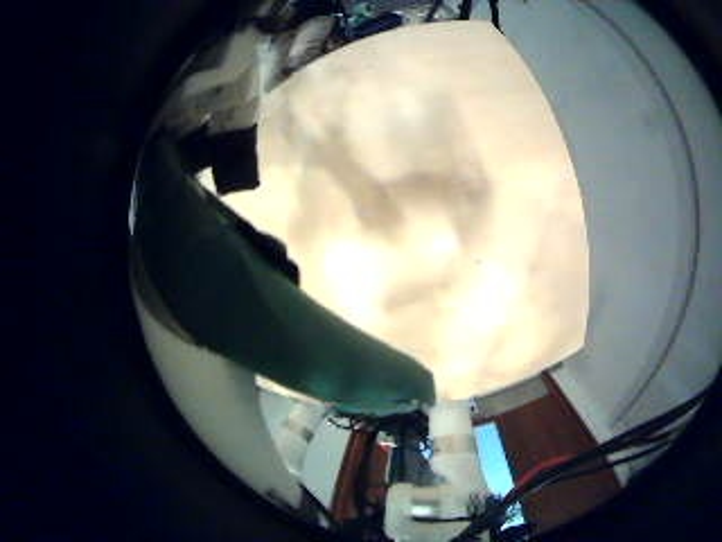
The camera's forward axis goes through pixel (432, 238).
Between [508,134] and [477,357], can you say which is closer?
[508,134]

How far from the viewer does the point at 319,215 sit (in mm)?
230

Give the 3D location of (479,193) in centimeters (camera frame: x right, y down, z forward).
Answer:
(6.4, -6.4, 22.7)

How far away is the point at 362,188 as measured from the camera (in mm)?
226

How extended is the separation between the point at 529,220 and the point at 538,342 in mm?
231

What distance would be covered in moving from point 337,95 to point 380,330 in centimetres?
40.5

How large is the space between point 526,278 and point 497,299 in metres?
0.056

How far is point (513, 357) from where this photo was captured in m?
0.259

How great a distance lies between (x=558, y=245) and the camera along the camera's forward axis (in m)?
0.236

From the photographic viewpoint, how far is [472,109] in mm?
213

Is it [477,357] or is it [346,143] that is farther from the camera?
[477,357]

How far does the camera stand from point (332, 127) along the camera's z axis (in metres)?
0.214

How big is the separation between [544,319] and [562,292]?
58 mm

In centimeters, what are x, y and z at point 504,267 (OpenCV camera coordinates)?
(10.6, 4.3, 23.9)

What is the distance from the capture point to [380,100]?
0.210m

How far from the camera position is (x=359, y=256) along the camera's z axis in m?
0.237

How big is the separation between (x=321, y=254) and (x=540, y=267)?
0.347 metres

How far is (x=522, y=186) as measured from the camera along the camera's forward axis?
0.226m

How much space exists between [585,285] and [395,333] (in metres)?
0.356

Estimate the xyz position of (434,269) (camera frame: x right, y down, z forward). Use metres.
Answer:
(0.001, 0.045, 0.239)
